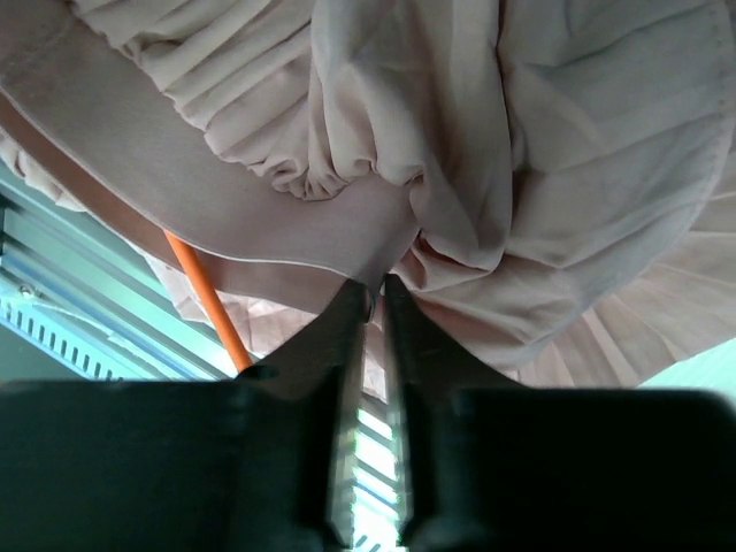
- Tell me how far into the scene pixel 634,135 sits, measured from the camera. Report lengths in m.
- 0.164 m from the camera.
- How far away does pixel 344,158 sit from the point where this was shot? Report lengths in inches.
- Around 7.0 in.
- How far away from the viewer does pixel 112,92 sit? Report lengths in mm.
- The depth is 191 mm.
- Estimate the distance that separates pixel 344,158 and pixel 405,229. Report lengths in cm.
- Best guess: 3.7 cm.
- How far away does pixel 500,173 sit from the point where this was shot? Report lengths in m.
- The depth is 0.173 m.
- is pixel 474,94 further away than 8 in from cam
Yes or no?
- No.
